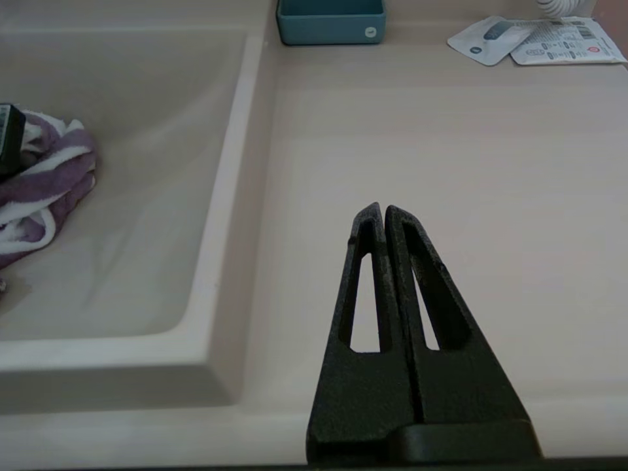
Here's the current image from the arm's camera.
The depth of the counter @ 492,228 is 30.7cm.
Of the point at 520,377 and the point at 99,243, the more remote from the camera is the point at 99,243.
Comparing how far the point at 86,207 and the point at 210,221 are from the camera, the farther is the point at 86,207.
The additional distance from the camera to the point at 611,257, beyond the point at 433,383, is 21.2cm.
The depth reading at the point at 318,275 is 29.6cm.
